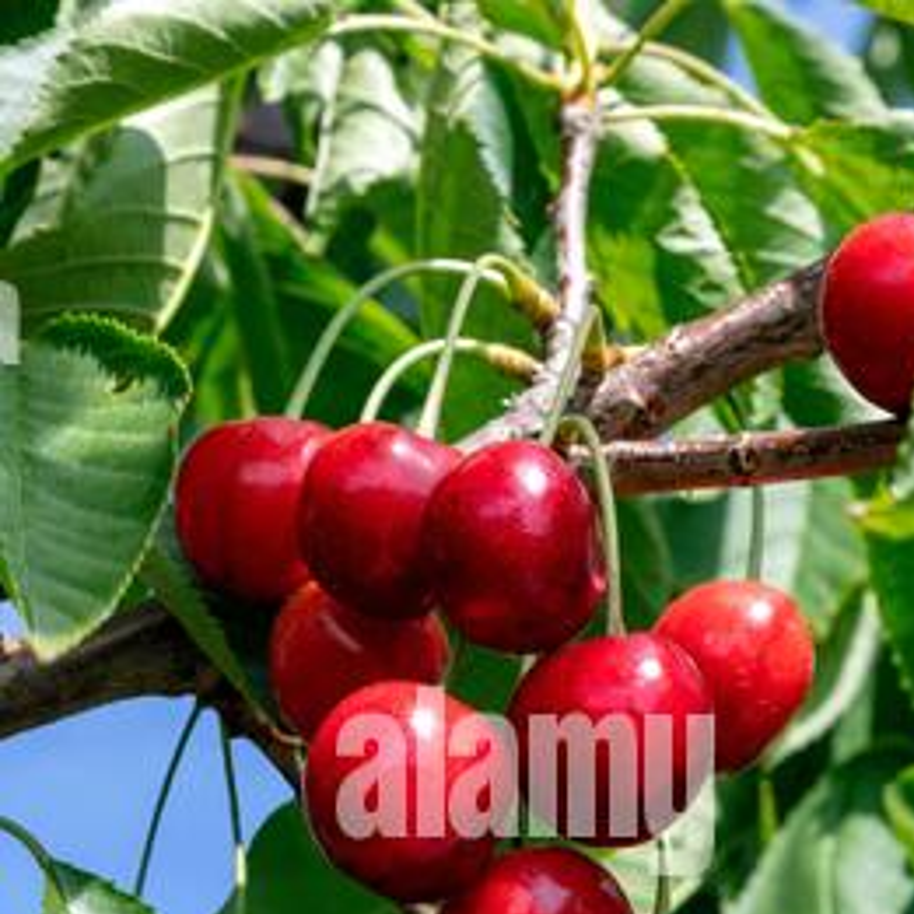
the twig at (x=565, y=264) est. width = 0.4 cm
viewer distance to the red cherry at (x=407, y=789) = 51.7 cm
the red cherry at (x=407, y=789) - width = 2.5 cm
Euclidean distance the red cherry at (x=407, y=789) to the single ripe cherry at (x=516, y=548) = 2.9 cm
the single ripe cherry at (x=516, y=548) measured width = 2.3 cm
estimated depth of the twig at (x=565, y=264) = 60.8 cm
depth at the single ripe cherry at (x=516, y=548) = 51.6 cm
